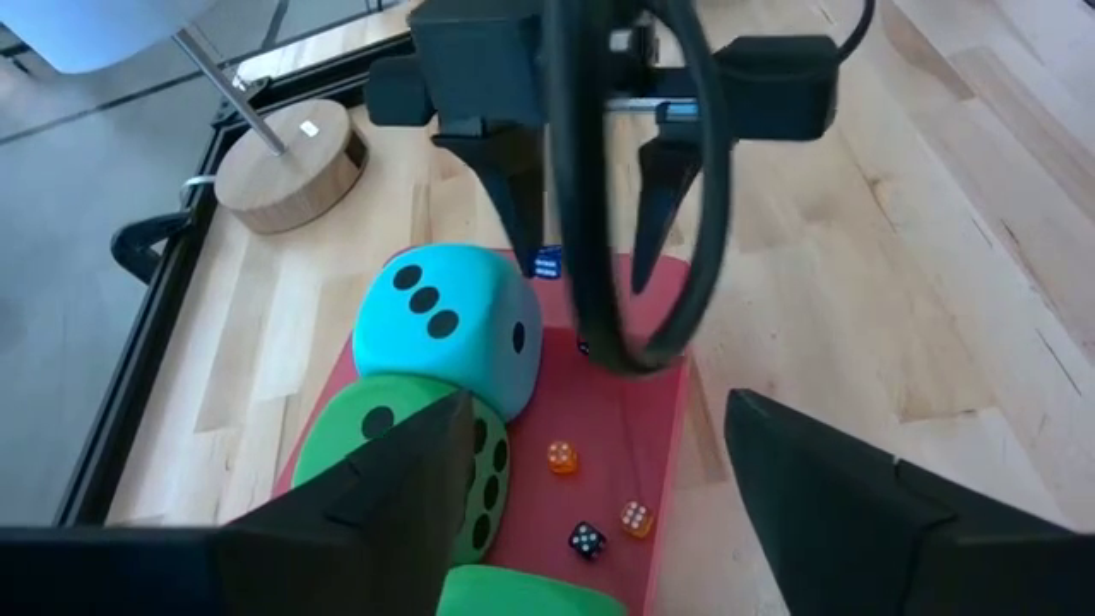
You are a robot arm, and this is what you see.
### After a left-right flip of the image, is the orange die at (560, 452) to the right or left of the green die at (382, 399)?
left

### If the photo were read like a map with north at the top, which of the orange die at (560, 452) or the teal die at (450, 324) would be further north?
the teal die

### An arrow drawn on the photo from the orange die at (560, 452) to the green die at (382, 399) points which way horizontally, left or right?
left

